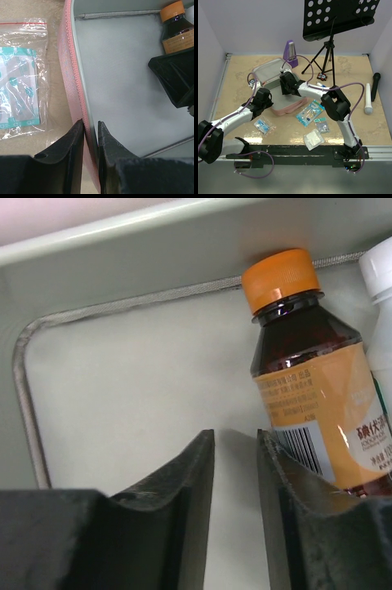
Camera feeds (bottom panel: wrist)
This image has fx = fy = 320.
Prompt: In which lateral direction, left or right, does the orange cap at pixel column 282, row 279 sit relative to the gripper?
Response: right

Prompt: How far ahead of the fingertips, along the approach axis, is the orange cap at pixel column 282, row 279? Give it in cm.
Response: 2.6

